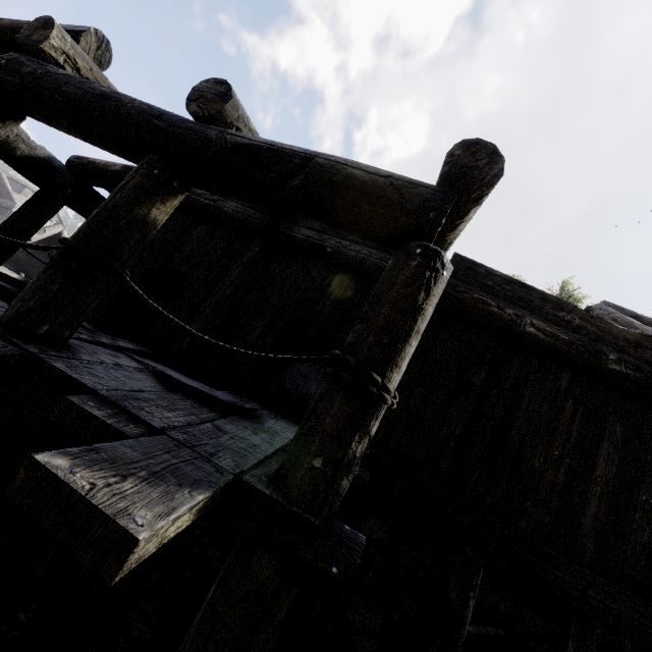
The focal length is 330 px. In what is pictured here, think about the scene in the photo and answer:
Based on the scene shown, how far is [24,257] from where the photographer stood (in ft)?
57.6

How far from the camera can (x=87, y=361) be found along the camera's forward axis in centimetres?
246

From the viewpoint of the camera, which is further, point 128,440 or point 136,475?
point 128,440

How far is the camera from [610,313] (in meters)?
7.98

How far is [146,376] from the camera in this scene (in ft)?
9.54

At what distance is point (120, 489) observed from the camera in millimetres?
1202

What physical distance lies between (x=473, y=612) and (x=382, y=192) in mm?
9937

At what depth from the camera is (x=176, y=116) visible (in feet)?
8.98

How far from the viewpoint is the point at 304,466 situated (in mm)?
1829

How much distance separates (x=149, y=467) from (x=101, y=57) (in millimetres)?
4863

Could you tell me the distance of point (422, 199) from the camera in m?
2.21

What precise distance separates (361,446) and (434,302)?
105 centimetres

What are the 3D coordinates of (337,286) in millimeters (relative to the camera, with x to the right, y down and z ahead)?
(164, -548, 4559)

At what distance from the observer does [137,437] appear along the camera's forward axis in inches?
67.5

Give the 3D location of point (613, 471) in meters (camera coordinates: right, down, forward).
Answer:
(3.25, 1.64, 3.68)

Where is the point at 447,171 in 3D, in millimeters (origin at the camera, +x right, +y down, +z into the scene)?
(848, -1074, 2270)

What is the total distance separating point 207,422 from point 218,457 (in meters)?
0.65

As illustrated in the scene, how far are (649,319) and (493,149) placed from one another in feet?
31.9

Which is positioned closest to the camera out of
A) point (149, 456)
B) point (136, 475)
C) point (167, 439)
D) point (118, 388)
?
point (136, 475)

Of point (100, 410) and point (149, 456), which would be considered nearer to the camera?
point (149, 456)

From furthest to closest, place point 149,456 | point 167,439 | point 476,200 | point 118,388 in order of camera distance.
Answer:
point 476,200 → point 118,388 → point 167,439 → point 149,456

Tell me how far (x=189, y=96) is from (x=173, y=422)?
2.74 m
